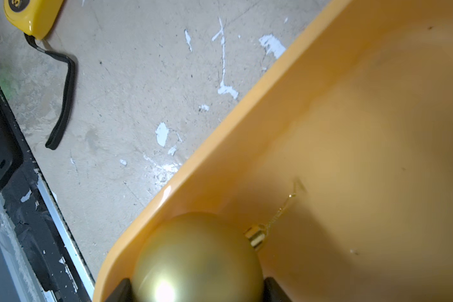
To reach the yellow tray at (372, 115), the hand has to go right.
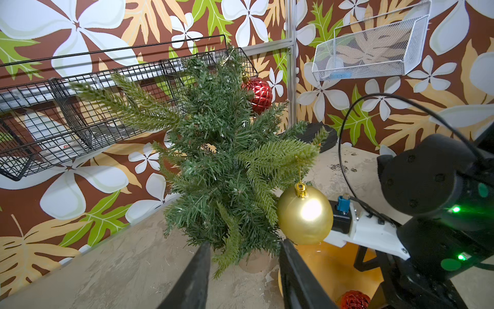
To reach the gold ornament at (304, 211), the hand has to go right.
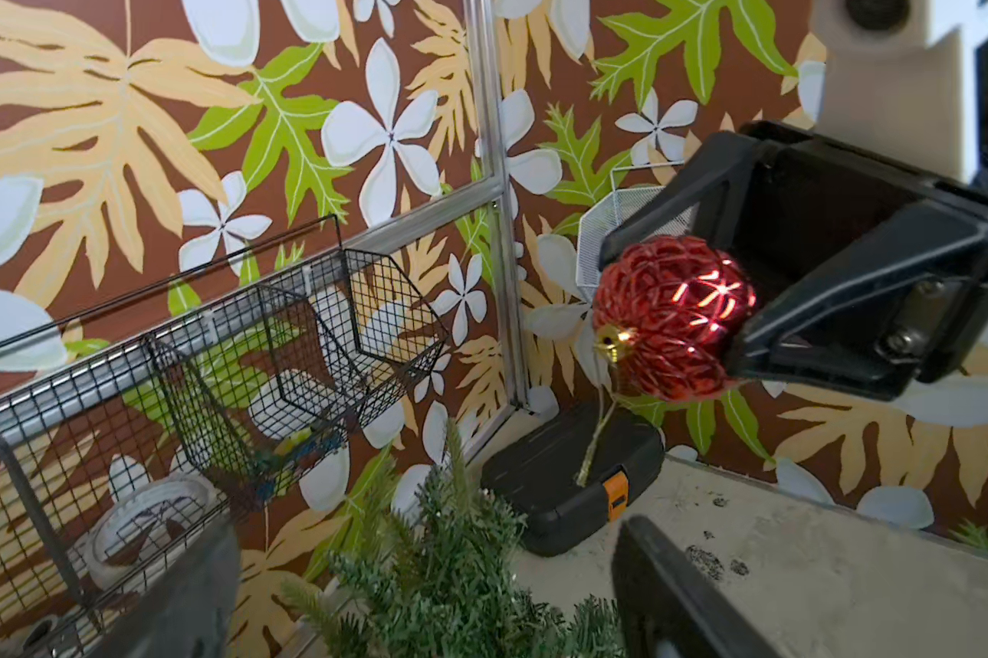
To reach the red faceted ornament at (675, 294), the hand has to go right.
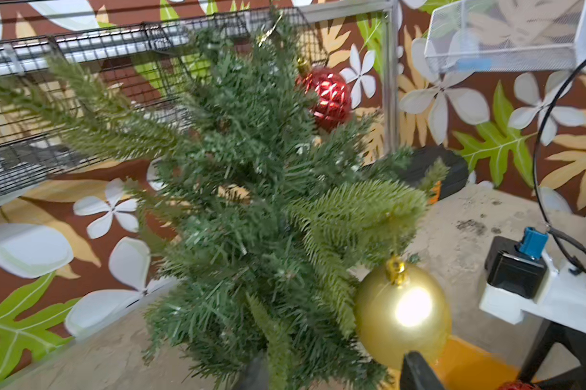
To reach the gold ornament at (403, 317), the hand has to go right.
